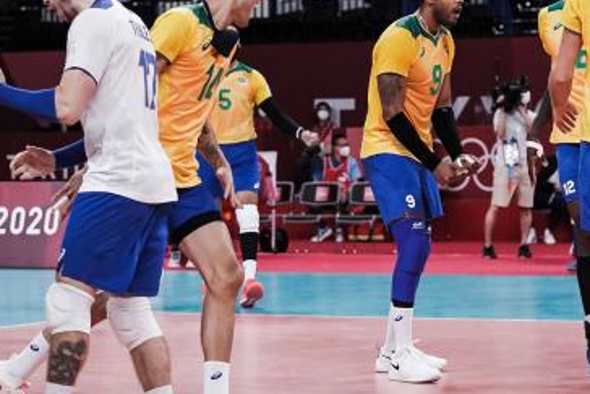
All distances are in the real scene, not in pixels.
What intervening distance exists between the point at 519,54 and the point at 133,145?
17.7m

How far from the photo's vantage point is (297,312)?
14235 mm

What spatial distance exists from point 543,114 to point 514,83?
11477 mm

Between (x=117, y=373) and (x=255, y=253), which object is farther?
(x=255, y=253)

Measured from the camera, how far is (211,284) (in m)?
7.58

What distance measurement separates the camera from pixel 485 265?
765 inches

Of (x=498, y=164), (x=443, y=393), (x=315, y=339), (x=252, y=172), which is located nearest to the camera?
(x=443, y=393)

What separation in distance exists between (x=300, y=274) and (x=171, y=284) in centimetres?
179

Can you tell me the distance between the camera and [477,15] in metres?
24.9

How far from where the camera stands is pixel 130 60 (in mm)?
6772

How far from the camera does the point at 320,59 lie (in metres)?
25.4

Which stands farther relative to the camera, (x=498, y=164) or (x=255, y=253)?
(x=498, y=164)

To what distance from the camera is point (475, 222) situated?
23.5 m

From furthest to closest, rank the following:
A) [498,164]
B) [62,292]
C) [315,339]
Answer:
[498,164] > [315,339] > [62,292]

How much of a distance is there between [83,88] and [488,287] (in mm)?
10387

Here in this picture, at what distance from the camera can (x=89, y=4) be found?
6819mm

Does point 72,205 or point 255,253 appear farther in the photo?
point 255,253

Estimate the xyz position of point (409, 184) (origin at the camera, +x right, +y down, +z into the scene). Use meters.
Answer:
(0.70, -0.08, 10.04)

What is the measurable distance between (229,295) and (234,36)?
1290mm

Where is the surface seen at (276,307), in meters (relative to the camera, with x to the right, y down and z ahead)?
(-0.17, 0.98, 14.71)

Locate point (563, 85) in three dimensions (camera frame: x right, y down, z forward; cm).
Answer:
(138, -58, 841)

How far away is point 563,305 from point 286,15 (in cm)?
1271

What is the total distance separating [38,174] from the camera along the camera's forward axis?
6.82 metres
